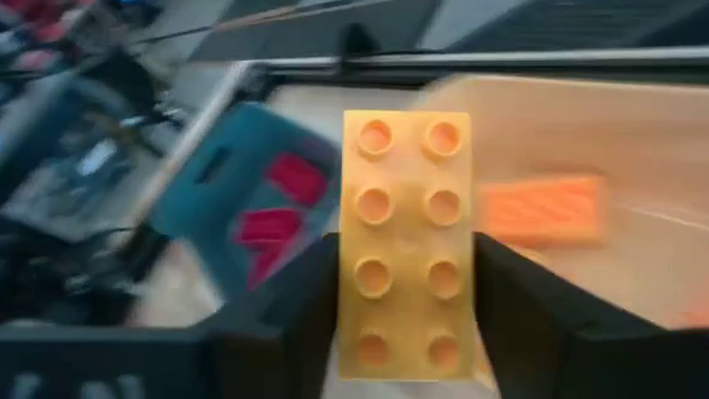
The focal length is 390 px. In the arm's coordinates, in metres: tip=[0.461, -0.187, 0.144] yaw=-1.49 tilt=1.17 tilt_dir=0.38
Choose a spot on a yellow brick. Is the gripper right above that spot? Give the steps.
Yellow brick: at (405, 248)
Spot straight below the gripper: (403, 250)
Offset right in the picture ≈ 0.007 m
Offset up in the picture ≈ -0.008 m
Picture right, in the arm's axes = (cos(yaw), sin(yaw)) = (cos(-1.49), sin(-1.49)) = (0.081, -0.997)
Picture up, in the arm's axes = (-sin(yaw), cos(yaw)) = (0.997, 0.081)
Move = offset right · picture right + offset up · picture up = 0.007 · (0.081, -0.997) + (-0.008) · (0.997, 0.081) = (-0.007, -0.008) m
Target = tip + move = (0.461, -0.187) + (-0.007, -0.008) = (0.454, -0.195) m
Distance to move = √((-0.007)² + (-0.008)²) = 0.011 m
Lined up (within 0.02 m)? 0.011 < 0.02, so yes
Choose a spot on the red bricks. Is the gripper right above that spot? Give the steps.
Red bricks: at (268, 225)
Spot straight below the gripper: (403, 250)
Offset right in the picture ≈ -0.189 m
Offset up in the picture ≈ 0.144 m
Picture right, in the arm's axes = (cos(yaw), sin(yaw)) = (cos(-1.49), sin(-1.49)) = (0.081, -0.997)
Picture up, in the arm's axes = (-sin(yaw), cos(yaw)) = (0.997, 0.081)
Move = offset right · picture right + offset up · picture up = -0.189 · (0.081, -0.997) + 0.144 · (0.997, 0.081) = (0.128, 0.200) m
Target = tip + move = (0.461, -0.187) + (0.128, 0.200) = (0.589, 0.013) m
Distance to move = √(0.128² + 0.200²) = 0.237 m
Lined up (within 0.02 m)? 0.237 ≥ 0.02, so no
